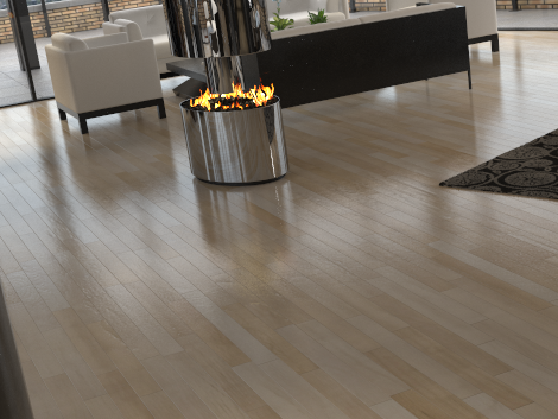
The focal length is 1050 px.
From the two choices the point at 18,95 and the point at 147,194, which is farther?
the point at 18,95

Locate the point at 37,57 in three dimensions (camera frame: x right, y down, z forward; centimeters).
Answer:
(-267, -168, 1197)

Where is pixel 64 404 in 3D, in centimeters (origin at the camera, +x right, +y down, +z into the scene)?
(-87, 79, 432)

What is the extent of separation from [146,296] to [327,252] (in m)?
1.00

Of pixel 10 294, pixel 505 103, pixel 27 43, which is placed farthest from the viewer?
pixel 27 43

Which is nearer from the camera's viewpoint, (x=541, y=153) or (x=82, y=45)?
(x=541, y=153)

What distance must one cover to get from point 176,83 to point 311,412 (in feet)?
27.8

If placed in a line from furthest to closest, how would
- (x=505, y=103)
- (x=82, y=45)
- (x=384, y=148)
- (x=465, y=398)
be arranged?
(x=82, y=45), (x=505, y=103), (x=384, y=148), (x=465, y=398)

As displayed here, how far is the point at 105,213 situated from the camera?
7.08m

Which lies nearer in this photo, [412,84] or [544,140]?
[544,140]

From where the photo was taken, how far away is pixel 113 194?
7.54 meters

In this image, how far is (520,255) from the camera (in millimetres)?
5221

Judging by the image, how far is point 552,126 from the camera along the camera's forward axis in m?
7.76

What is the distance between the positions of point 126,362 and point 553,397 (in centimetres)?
188

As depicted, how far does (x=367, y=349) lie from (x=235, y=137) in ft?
9.92

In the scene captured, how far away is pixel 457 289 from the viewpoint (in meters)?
4.91

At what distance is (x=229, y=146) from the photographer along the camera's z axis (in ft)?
23.6

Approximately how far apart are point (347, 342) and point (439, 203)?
1.98 metres

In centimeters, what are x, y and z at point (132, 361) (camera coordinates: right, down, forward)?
(-64, 67, 464)

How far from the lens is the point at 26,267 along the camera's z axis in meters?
6.16

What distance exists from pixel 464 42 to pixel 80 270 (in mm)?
4775

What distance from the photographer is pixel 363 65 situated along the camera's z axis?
9.06 meters

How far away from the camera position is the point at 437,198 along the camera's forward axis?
637 centimetres
